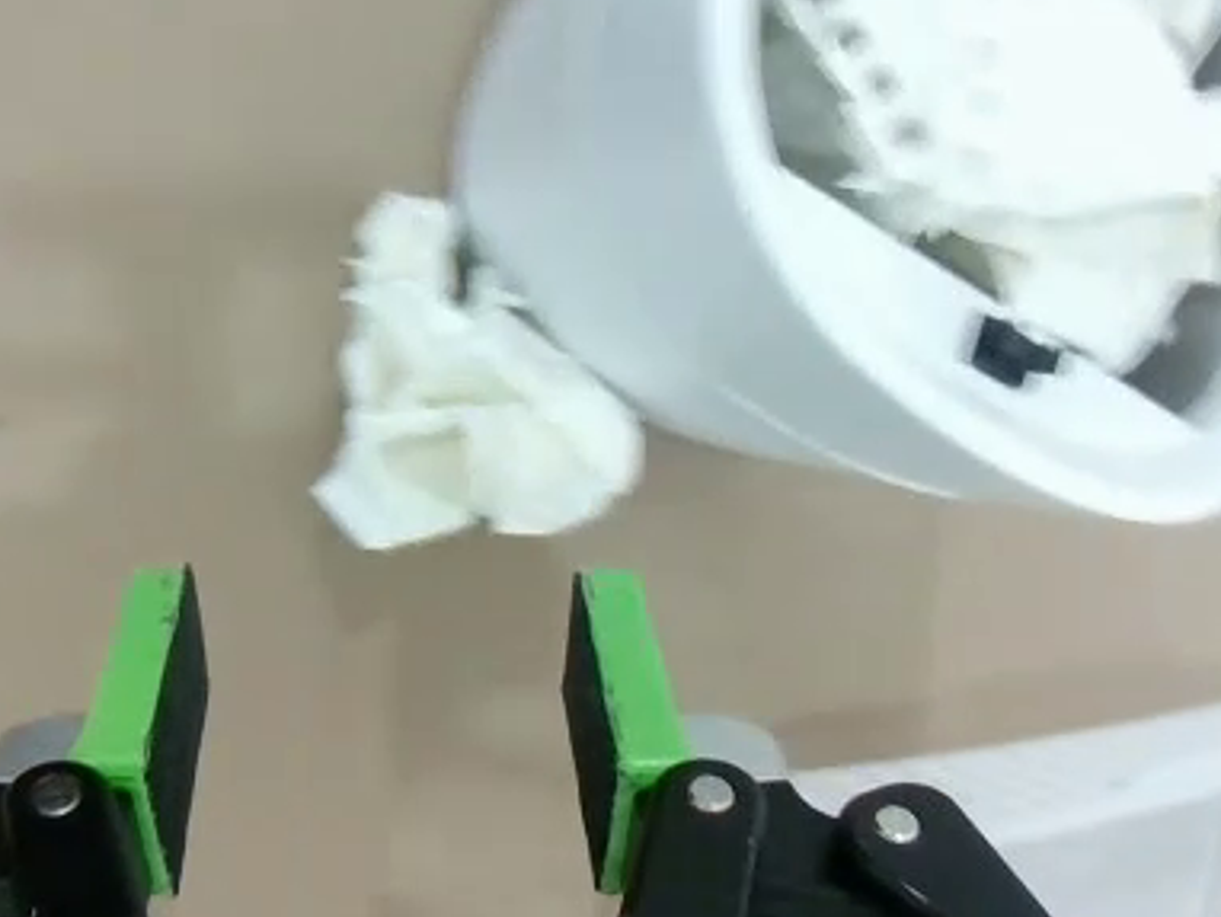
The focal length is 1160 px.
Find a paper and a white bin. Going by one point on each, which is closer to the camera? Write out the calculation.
Paper: pixel (474, 426), depth ≈ 22.5 cm
White bin: pixel (752, 314), depth ≈ 14.3 cm
Compare the depths: 14.3 < 22.5
Closer: white bin
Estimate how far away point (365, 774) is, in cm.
25.0
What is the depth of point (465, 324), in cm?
22.7
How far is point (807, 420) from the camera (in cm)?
16.0
